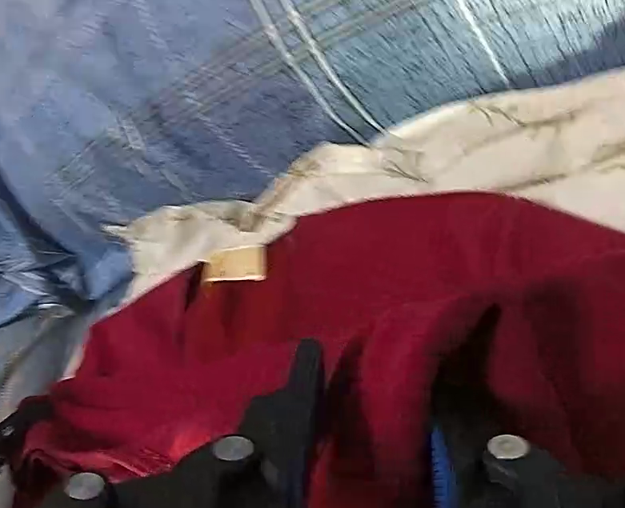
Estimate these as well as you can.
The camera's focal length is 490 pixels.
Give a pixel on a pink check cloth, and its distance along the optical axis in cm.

pink check cloth not visible

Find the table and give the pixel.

not in view

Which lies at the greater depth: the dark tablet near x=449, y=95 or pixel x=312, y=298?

no dark tablet in this image

